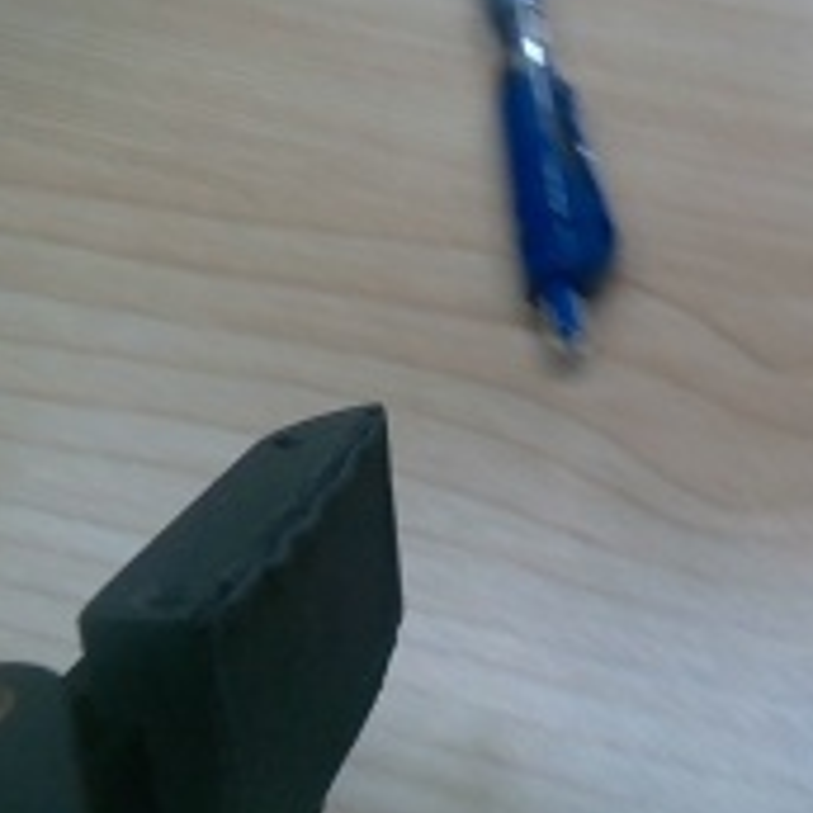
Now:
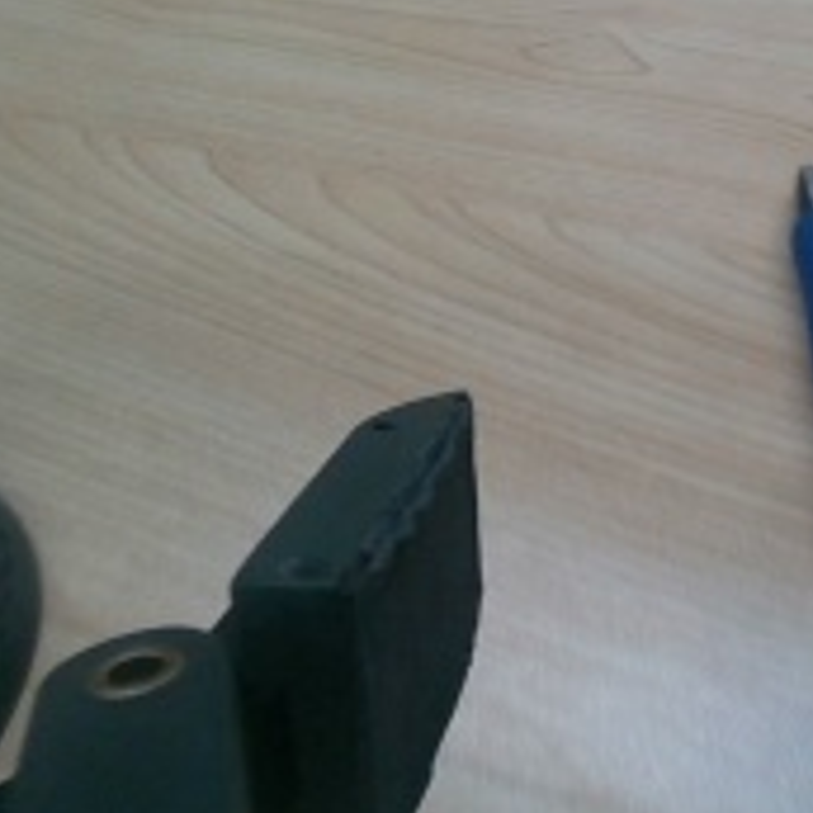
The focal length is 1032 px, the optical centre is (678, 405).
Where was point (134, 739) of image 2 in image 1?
on the gripper
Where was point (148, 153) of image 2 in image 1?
out of view
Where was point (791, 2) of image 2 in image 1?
out of view
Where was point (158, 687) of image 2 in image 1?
on the gripper
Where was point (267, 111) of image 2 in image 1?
out of view
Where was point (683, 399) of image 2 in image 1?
out of view
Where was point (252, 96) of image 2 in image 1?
out of view
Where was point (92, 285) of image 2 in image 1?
out of view
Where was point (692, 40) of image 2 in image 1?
out of view
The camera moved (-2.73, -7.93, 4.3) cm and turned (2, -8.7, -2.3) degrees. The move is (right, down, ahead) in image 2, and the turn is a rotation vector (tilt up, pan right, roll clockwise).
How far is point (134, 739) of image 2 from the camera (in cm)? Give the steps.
Same point in image 1: it moves with the camera, so can't triangulate
Depth by eye ~ 5.9 cm
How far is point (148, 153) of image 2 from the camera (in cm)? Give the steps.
Same point in image 1: out of view, so can't triangulate
Depth by eye ~ 22.9 cm
